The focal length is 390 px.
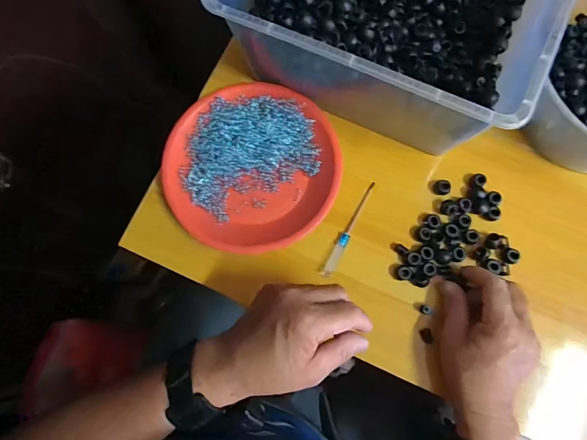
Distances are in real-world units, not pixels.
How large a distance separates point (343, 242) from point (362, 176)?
0.084 metres

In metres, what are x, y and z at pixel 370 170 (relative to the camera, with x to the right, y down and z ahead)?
(0.091, -0.059, 0.463)

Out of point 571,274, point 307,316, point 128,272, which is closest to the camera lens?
point 307,316

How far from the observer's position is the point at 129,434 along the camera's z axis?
352 mm

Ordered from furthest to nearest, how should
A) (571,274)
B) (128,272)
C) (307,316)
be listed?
(128,272) → (571,274) → (307,316)

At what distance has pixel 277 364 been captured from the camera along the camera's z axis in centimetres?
30.8

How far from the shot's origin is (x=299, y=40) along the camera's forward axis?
1.102 ft

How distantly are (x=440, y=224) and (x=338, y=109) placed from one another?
179 mm

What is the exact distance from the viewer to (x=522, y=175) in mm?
459

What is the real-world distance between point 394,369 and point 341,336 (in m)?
0.119

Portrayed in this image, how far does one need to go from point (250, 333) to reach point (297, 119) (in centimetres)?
24.7

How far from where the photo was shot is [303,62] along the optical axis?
0.445 m

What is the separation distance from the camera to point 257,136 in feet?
1.472

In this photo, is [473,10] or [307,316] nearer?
[307,316]

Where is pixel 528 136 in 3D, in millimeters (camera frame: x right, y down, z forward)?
(264, -94, 440)

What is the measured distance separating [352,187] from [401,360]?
199mm

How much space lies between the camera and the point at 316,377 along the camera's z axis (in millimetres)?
327

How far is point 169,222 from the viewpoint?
0.440 m

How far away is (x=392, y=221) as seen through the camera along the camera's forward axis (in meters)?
0.449

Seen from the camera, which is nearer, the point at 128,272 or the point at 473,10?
the point at 473,10

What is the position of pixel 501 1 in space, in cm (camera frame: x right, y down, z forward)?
(23.1, -24.2, 43.4)

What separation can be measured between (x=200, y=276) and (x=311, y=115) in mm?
222

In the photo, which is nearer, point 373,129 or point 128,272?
point 373,129
